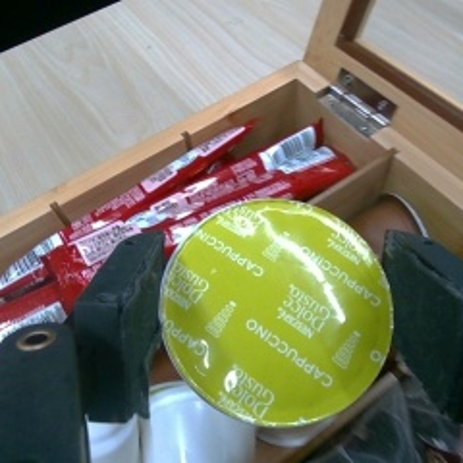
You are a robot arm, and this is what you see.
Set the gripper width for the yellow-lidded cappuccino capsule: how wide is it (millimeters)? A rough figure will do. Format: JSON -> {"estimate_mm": 47}
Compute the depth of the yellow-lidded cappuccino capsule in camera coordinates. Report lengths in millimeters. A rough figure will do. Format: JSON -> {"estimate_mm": 84}
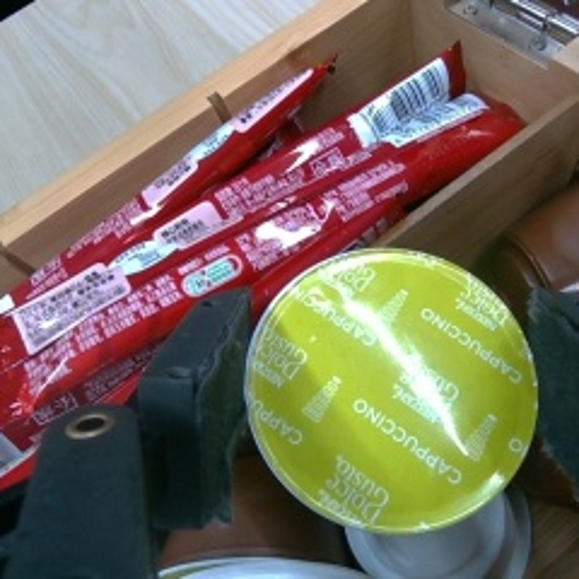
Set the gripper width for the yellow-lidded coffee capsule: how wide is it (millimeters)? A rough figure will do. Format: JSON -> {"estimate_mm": 45}
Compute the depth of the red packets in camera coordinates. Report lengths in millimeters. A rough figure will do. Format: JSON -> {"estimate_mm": 122}
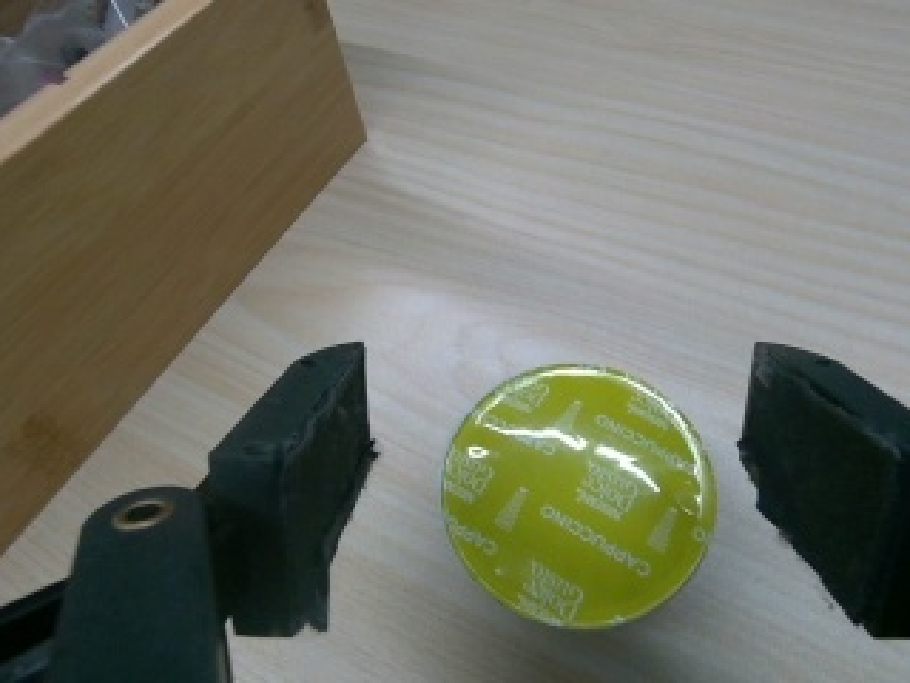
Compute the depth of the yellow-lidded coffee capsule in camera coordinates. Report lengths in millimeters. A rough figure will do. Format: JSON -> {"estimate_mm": 117}
